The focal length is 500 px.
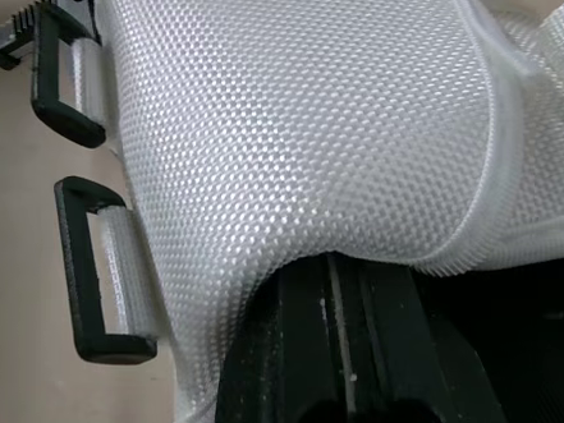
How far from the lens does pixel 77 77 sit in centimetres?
10.9

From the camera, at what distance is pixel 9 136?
7.42 inches

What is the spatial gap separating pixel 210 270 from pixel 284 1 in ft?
0.175

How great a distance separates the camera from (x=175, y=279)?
0.256 ft

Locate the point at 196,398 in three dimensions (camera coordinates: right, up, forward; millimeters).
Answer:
(-13, -29, 79)

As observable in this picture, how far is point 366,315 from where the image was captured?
0.208 feet

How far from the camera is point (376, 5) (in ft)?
0.306

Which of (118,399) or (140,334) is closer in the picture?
(140,334)

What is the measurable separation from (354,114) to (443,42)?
0.026 meters

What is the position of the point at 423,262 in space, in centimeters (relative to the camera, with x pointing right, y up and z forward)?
(2.0, -0.7, 7.2)

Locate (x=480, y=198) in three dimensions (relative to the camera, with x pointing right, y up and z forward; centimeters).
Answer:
(2.9, 0.2, 7.3)

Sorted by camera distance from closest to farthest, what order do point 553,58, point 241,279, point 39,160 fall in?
point 241,279 → point 553,58 → point 39,160

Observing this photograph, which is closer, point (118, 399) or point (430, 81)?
point (430, 81)

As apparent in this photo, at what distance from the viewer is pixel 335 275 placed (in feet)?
0.221

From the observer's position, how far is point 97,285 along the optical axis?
0.077 m

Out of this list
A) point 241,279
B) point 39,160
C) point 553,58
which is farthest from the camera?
point 39,160

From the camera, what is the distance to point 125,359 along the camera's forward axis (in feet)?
0.246

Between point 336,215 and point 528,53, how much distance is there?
0.063 metres

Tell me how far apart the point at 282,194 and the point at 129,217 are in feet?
0.127

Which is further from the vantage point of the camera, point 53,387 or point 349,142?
point 53,387

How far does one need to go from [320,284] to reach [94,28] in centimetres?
10.7

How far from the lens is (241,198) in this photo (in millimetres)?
70

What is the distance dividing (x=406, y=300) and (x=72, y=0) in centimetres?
13.9
